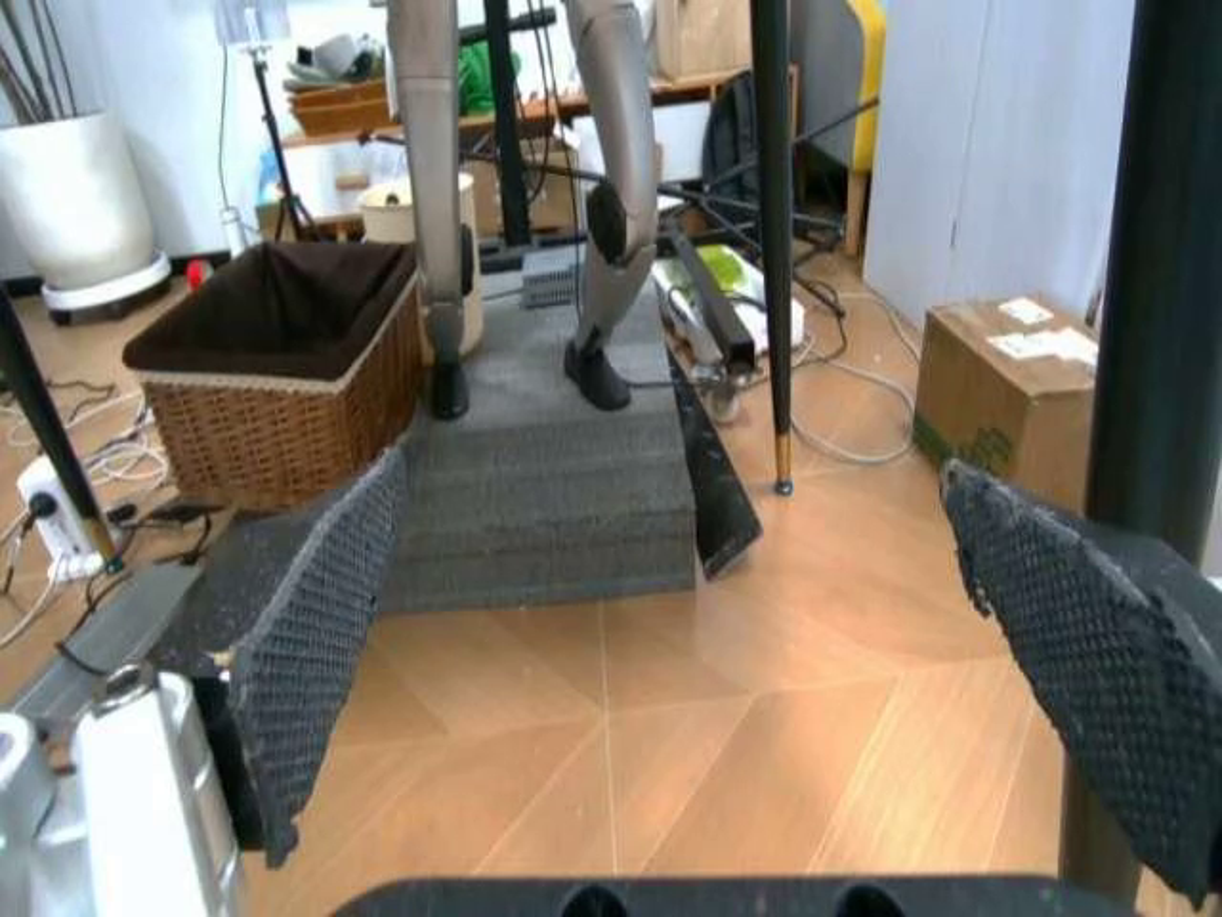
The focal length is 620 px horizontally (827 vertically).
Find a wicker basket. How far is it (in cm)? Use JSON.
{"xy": [252, 440], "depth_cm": 95.5}
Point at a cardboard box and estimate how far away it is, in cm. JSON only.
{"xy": [1007, 367], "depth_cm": 96.7}
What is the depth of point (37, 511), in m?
1.09
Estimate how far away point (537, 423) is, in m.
1.19
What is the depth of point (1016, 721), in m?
0.77
